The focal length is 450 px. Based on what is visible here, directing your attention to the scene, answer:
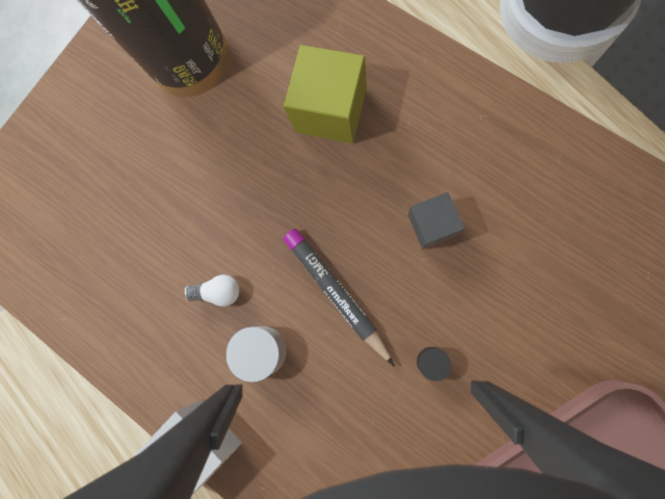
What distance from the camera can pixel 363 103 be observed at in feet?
1.098

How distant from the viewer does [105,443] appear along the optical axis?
32.1cm

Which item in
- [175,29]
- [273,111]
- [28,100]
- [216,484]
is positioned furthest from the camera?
[28,100]

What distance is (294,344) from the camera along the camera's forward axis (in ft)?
1.032

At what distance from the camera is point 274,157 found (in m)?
0.336

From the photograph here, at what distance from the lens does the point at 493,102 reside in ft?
1.066

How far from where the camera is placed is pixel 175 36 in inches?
11.22

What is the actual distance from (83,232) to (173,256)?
0.245 ft

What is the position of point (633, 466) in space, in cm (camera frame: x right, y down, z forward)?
(5.6, 4.0, 8.3)

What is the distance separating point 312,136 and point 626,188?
22.2 cm

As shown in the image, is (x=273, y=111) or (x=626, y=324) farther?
(x=273, y=111)

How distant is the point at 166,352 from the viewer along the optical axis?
0.323m

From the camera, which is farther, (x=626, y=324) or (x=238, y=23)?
(x=238, y=23)

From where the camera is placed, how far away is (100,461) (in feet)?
1.047

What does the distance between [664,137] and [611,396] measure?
0.181 m

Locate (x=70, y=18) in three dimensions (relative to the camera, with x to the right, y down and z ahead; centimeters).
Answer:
(-77.7, -68.5, 132.9)

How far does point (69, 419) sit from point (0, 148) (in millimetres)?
221

